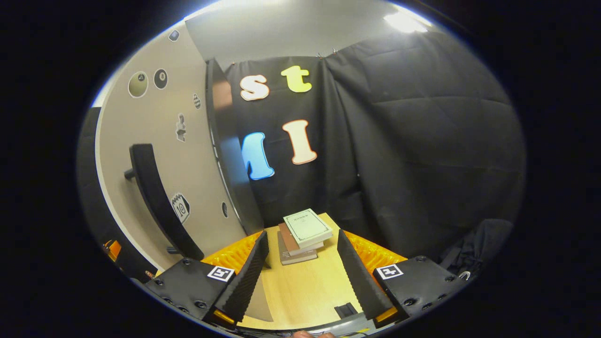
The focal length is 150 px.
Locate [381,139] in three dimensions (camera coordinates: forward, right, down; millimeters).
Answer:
(703, 425, -199)

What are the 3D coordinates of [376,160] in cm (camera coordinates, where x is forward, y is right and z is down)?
(75.0, 41.5, -7.3)

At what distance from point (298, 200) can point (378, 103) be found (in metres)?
0.834

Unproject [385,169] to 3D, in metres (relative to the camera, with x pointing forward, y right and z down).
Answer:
(0.719, 0.455, -0.017)

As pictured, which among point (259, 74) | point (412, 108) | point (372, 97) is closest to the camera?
point (412, 108)

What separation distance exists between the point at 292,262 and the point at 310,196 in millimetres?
507

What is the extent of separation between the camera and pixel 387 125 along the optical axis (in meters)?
0.648

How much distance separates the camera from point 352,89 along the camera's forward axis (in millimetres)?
743

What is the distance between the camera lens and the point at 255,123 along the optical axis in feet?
2.695

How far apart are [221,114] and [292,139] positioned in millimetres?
539

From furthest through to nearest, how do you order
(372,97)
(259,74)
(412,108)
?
(259,74)
(372,97)
(412,108)

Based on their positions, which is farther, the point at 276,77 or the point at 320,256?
the point at 276,77

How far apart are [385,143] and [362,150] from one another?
0.495ft

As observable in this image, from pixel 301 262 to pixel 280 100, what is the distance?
1.052 metres

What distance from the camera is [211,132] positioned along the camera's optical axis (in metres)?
0.345

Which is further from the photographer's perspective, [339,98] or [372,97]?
[339,98]

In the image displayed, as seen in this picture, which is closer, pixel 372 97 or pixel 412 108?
pixel 412 108

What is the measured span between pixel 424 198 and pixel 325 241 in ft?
1.906

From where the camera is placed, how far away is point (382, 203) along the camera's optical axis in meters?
0.761

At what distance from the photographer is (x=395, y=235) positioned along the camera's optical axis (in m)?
0.695

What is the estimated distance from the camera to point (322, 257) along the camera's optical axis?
0.613 metres

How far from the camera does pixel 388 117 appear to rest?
2.064 feet

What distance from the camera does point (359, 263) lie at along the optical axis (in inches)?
3.23
